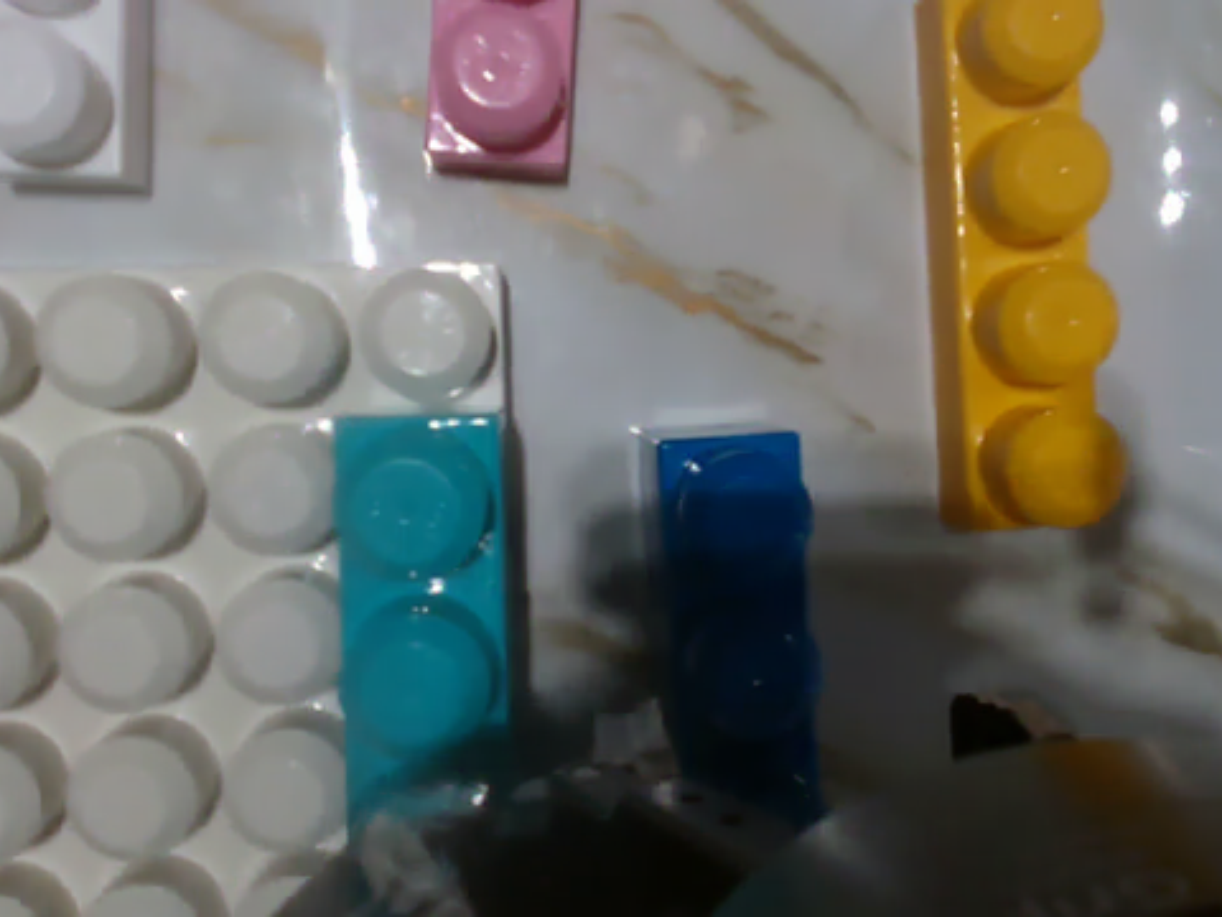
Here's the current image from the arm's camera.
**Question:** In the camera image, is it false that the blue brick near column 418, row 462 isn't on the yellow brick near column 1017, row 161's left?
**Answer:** yes

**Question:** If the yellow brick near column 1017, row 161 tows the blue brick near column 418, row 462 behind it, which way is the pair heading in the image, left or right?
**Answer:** right

